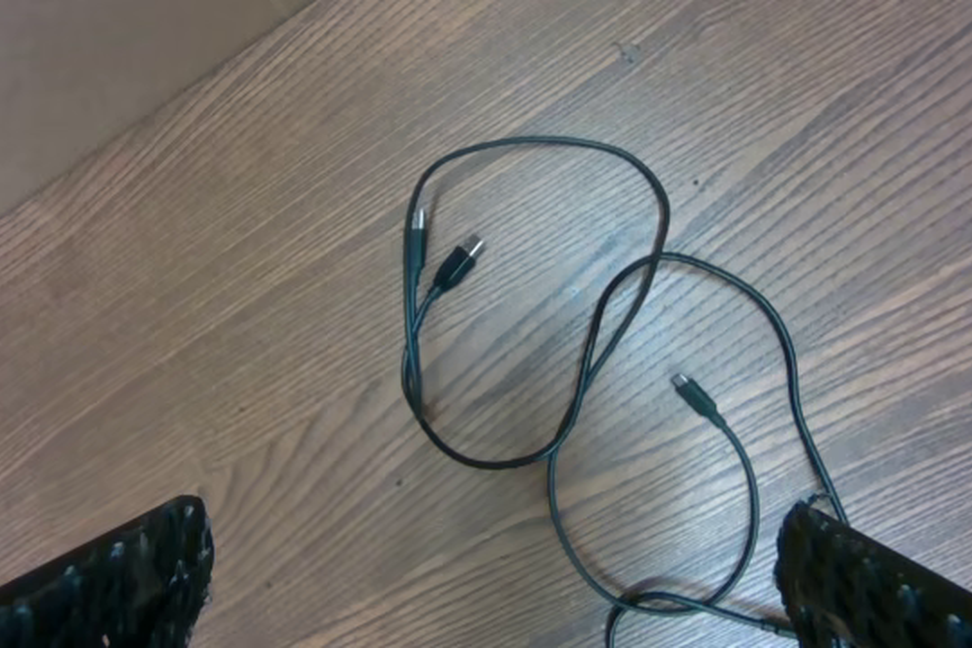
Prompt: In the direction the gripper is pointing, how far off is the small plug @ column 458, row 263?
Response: 0.284 meters

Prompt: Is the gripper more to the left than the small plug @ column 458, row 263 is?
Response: no

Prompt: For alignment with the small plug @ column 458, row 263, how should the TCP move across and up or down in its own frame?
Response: left by 0.028 meters and down by 0.058 meters

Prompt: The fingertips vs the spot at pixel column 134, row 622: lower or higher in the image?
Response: higher

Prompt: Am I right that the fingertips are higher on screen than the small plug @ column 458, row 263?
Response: no

